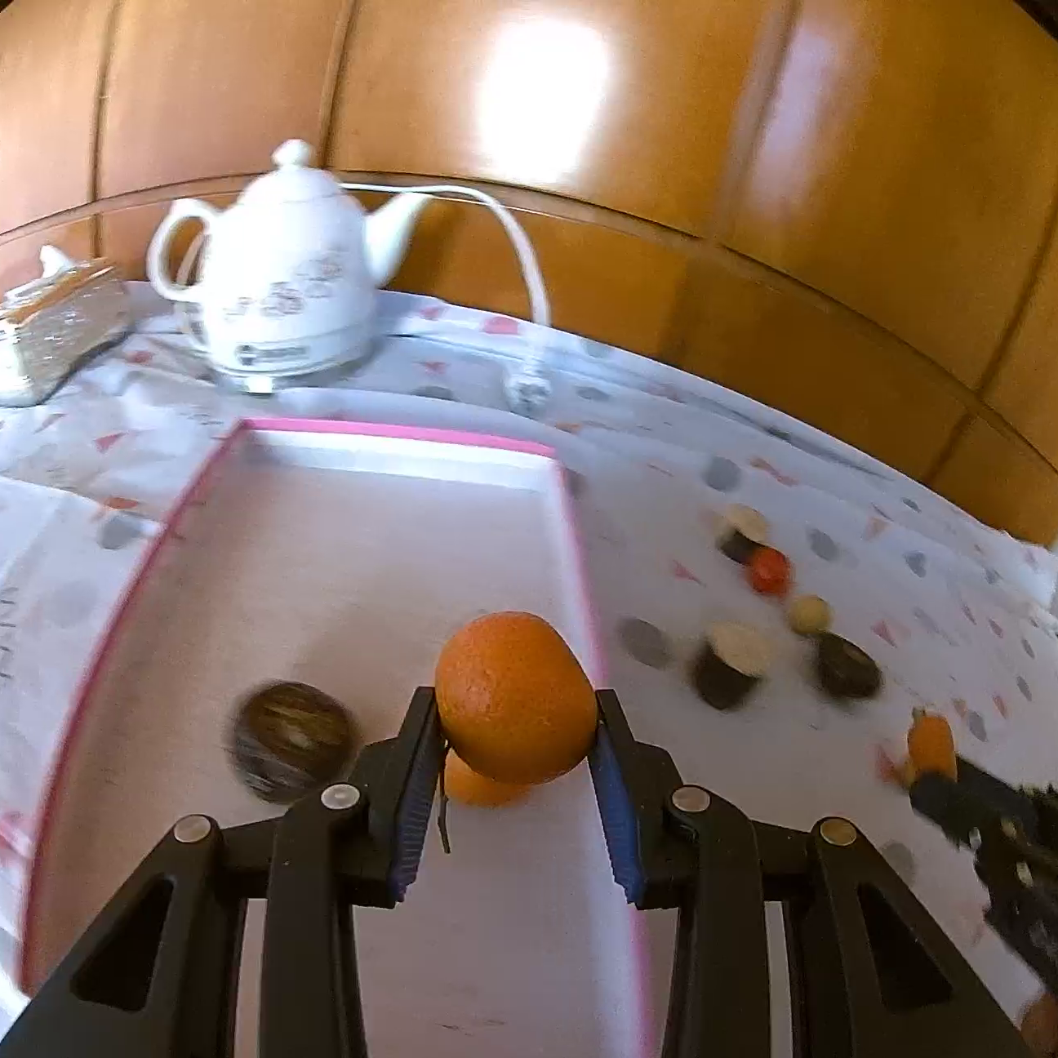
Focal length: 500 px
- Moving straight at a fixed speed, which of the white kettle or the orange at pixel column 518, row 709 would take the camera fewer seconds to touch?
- The orange.
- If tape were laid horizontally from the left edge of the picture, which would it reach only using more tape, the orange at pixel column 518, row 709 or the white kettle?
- The orange.
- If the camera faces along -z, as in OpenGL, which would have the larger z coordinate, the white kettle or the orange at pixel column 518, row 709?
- The orange.
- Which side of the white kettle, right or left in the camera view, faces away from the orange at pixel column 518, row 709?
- Left.
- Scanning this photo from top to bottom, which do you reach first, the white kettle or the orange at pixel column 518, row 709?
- The white kettle.
